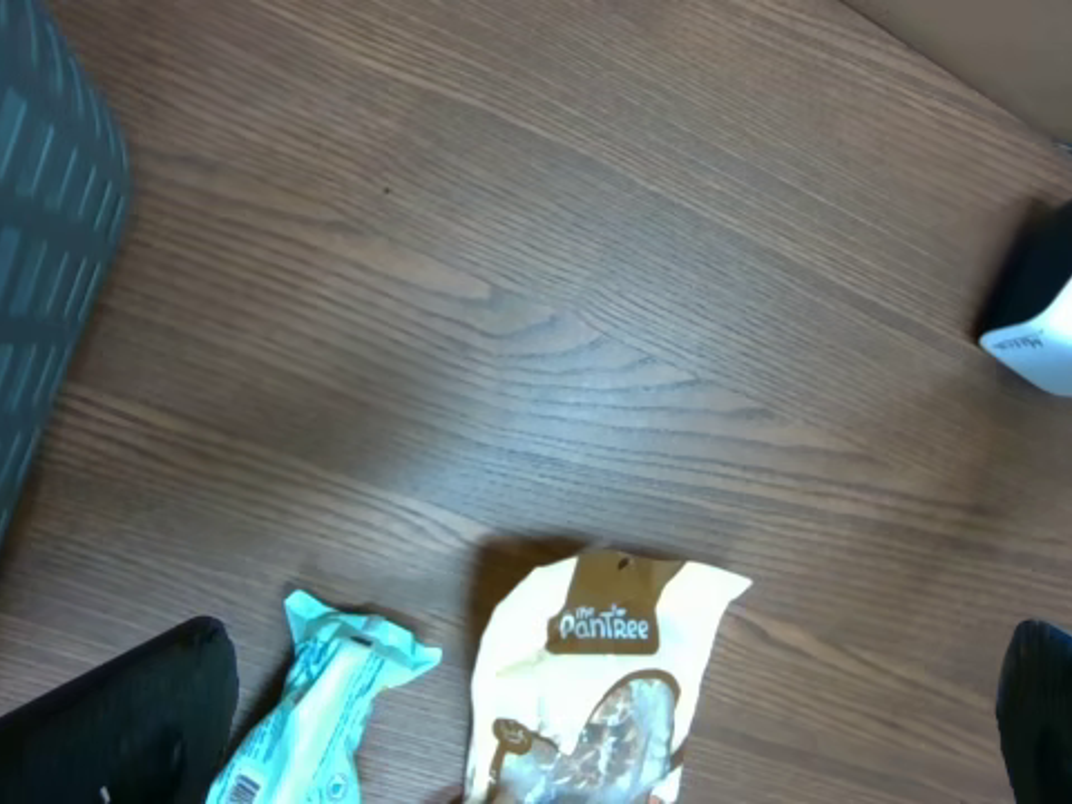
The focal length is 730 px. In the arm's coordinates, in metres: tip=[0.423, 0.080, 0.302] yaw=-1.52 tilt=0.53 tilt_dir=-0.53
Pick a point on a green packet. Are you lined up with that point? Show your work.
Green packet: pixel (362, 657)
Where the gripper would land: (429, 455)
Gap right in the picture: about -0.034 m
Gap up in the picture: about -0.092 m
Picture right, in the arm's axes = (cos(yaw), sin(yaw)) = (cos(-1.52), sin(-1.52)) = (0.051, -0.999)
Picture up, in the arm's axes = (-sin(yaw), cos(yaw)) = (0.999, 0.051)
Move = gap right * picture right + gap up * picture up = -0.034 * (0.051, -0.999) + (-0.092) * (0.999, 0.051) = (-0.094, 0.029) m
Goal = tip + move = (0.423, 0.080) + (-0.094, 0.029) = (0.329, 0.109) m
Distance to move = sqrt((-0.094)^2 + 0.029^2) = 0.098 m
Lined up (within 0.02 m)? 0.098 >= 0.02, so no
